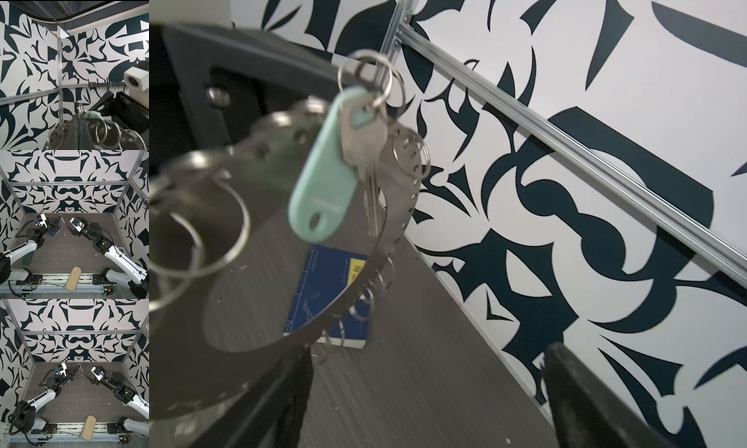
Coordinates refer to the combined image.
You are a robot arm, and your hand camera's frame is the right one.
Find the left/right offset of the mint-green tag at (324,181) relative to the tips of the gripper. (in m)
left: 0.032
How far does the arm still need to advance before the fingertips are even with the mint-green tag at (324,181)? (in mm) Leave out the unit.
23
